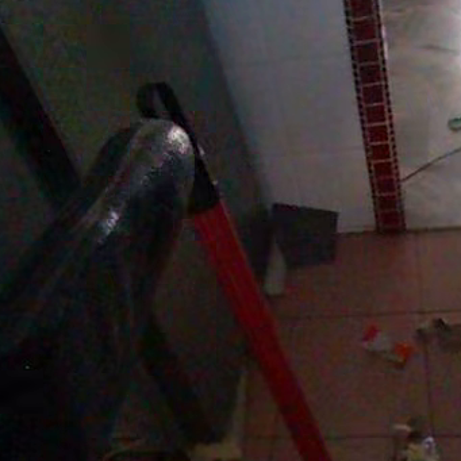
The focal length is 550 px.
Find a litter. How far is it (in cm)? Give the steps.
Location: (379, 344)
Endpoints: (363, 334), (407, 357)
Size in the image = √((407 - 363)² + (357 - 334)²) = 50 px
Actual size ≈ 10.6 cm
Depth = focal length × actual size / size in the image = 550 × 10.6 / 50 = 116.6 cm
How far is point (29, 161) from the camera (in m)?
0.622
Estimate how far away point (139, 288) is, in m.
0.080
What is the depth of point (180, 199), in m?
0.097
